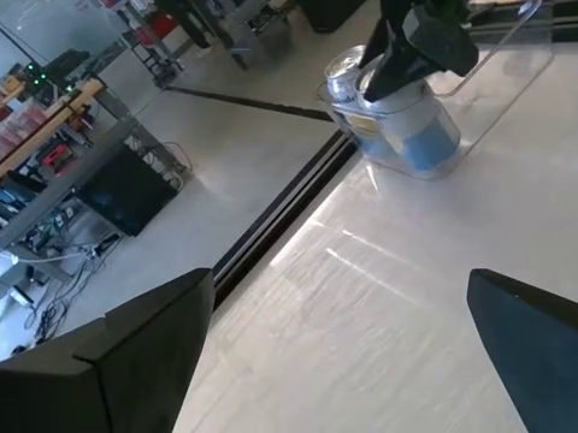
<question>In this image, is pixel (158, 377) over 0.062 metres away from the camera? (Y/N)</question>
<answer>Y</answer>
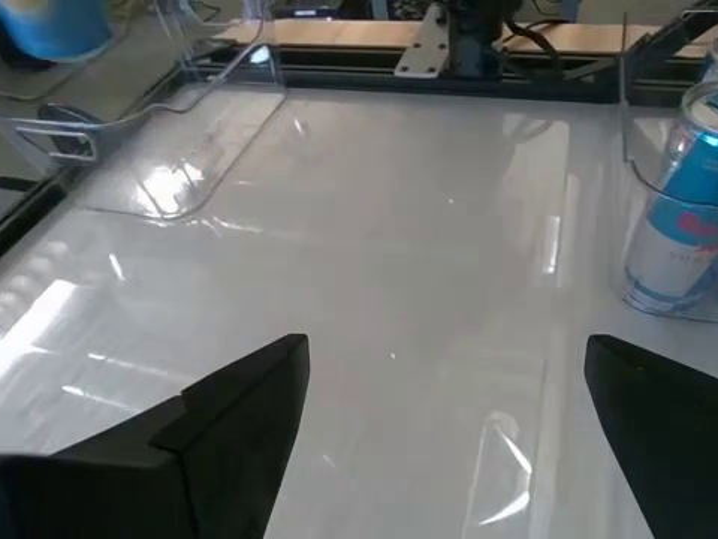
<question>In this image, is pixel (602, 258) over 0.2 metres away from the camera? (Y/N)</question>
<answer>Y</answer>
